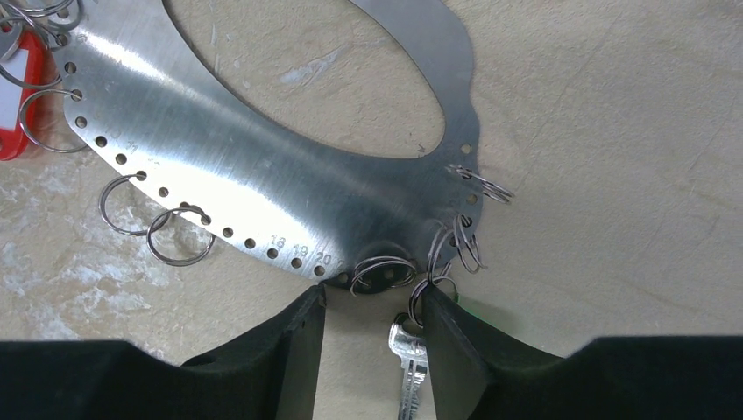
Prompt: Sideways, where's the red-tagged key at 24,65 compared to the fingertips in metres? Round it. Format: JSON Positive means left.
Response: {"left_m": 0.13}

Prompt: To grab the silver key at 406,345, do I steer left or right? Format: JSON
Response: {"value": "right"}

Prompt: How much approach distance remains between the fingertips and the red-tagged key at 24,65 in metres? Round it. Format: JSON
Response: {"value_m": 0.05}

